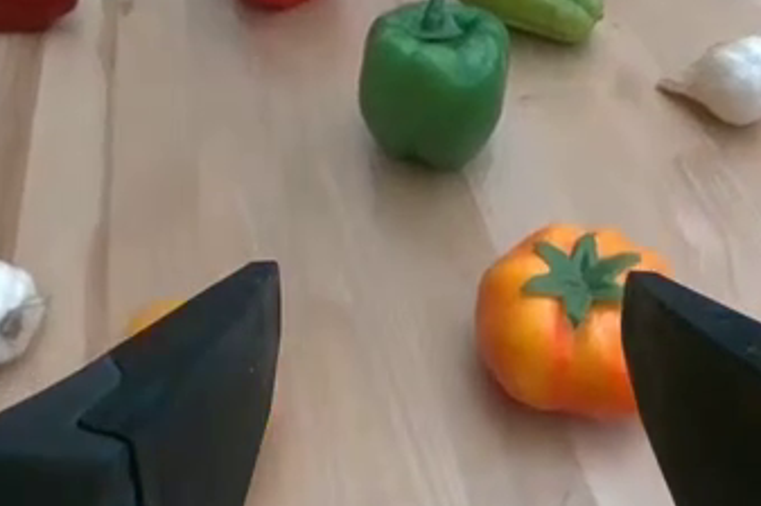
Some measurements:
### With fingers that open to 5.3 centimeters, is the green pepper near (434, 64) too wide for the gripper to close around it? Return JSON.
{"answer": true}

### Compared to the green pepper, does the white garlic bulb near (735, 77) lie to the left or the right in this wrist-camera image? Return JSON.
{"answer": "right"}

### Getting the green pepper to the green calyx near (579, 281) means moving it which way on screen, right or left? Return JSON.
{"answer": "right"}

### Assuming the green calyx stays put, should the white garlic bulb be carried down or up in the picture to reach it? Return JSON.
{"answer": "down"}

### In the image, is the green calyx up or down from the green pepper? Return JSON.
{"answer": "down"}

